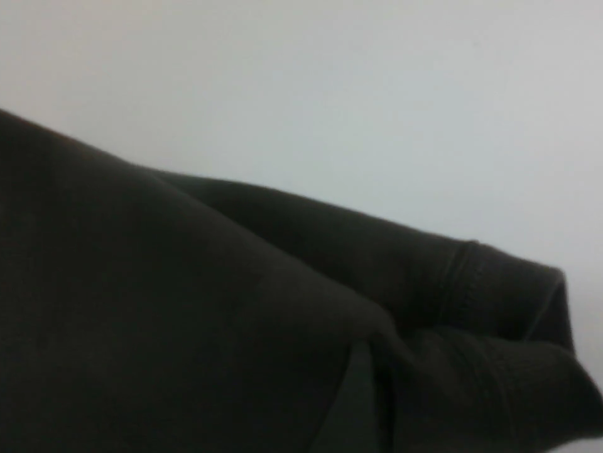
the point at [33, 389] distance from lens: 6.9 inches
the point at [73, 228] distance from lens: 7.0 inches
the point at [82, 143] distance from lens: 7.2 inches
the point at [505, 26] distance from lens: 6.7 inches
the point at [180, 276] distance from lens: 6.7 inches
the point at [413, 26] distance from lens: 6.9 inches
